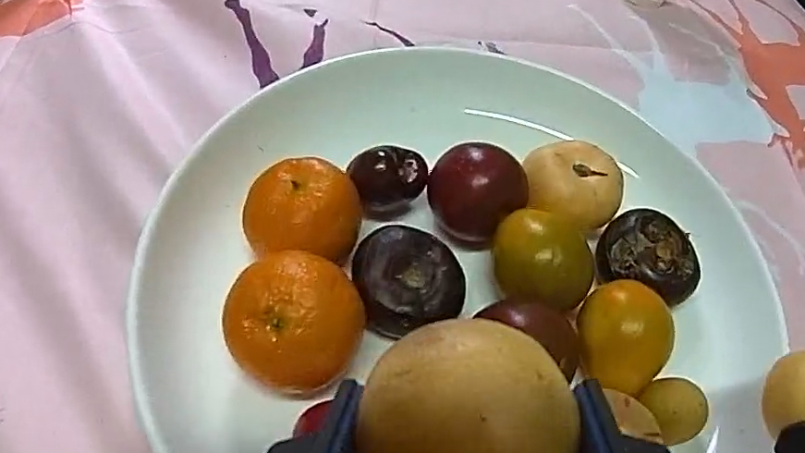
width across the dark fruit near column 479, row 184: 0.038 m
deeper of the pink patterned cloth and the tan round fruit near column 469, row 413: the pink patterned cloth
distance between the dark fruit near column 479, row 184 and the tan round fruit near column 469, row 413: 0.129 m
